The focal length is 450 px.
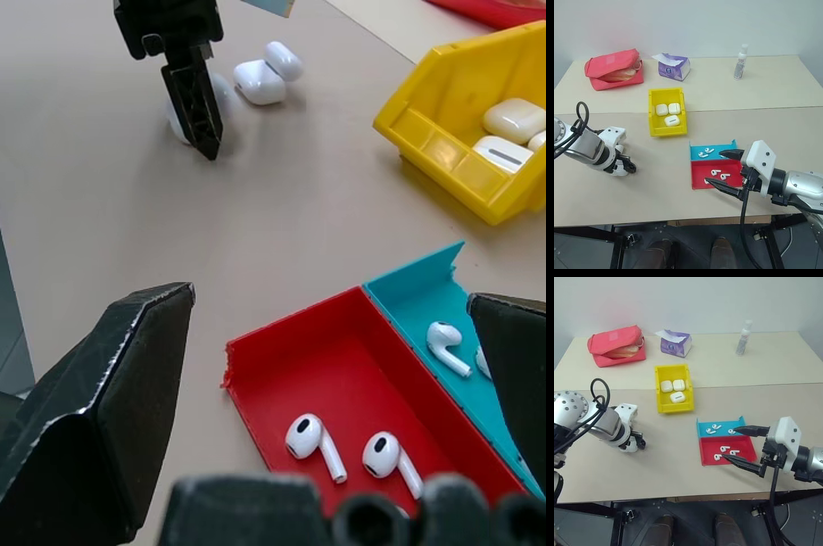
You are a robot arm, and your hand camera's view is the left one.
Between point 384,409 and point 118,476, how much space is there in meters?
0.165

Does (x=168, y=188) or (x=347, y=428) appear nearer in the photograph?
(x=347, y=428)

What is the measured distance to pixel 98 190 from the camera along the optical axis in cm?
30.6

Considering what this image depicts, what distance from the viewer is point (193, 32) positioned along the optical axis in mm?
286

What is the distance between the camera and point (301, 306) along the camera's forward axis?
0.812 ft

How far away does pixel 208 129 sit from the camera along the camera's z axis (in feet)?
1.052

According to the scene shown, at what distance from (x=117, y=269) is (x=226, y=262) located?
0.202 ft

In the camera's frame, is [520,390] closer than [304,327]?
Yes

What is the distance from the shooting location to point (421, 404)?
0.650 feet

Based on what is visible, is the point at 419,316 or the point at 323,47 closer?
the point at 419,316

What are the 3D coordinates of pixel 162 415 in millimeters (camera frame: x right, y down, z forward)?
(-19, 25, 79)

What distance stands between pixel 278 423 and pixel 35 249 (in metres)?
0.175

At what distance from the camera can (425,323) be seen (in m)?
0.240

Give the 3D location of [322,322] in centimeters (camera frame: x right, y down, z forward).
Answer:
(2.5, 2.4, 22.1)

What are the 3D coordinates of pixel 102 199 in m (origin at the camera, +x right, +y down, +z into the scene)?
(-0.111, -0.048, 0.300)

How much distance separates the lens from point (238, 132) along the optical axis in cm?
35.9

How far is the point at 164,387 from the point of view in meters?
0.081

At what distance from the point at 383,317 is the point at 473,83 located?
242 mm

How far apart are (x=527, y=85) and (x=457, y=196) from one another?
0.558 ft

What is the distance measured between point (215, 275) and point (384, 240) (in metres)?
0.110

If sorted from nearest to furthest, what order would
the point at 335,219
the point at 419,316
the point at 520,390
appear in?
1. the point at 520,390
2. the point at 419,316
3. the point at 335,219

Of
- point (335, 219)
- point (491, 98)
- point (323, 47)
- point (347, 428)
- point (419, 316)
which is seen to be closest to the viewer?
point (347, 428)

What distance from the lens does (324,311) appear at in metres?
0.215
